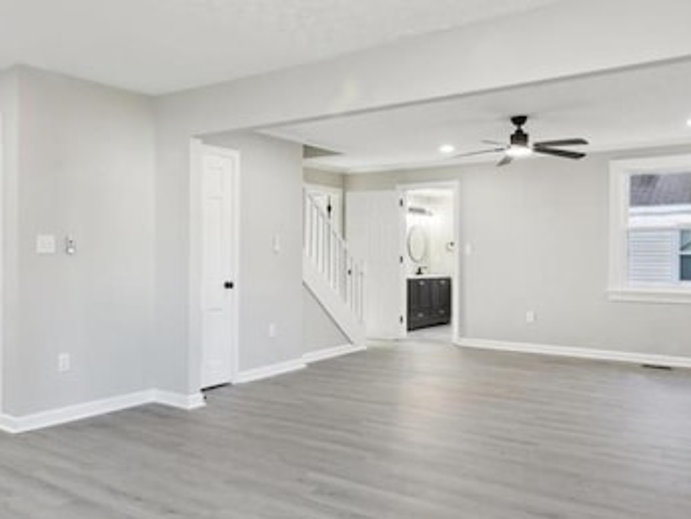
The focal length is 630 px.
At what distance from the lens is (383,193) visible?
362 inches

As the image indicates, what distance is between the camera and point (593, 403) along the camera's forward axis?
5.23 meters

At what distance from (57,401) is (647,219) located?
21.0ft

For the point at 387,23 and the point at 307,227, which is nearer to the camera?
the point at 387,23

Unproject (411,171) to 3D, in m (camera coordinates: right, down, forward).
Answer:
(0.94, -1.25, 8.97)

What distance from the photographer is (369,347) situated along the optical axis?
27.3 ft

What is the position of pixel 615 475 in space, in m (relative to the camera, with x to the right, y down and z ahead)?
(1.51, 1.21, 3.53)

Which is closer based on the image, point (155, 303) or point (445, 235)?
point (155, 303)

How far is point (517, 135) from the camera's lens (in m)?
5.74

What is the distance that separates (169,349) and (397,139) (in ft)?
10.9

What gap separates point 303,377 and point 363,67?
3.36 m

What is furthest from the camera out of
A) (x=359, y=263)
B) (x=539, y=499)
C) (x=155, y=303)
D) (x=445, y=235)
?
(x=445, y=235)

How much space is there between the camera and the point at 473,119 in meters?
5.86

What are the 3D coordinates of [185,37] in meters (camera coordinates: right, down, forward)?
(-0.96, -1.33, 3.77)

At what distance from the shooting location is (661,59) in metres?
3.01

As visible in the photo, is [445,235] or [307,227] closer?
[307,227]

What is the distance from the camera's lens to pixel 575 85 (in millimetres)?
4644

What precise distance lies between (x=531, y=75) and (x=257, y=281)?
3615 millimetres

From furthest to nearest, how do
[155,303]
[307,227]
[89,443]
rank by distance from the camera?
[307,227] > [155,303] > [89,443]

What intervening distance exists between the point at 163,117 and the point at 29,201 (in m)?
1.31

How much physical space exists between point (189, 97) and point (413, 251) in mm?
7063

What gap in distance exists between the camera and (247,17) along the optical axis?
346 centimetres

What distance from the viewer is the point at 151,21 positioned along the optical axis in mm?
3528
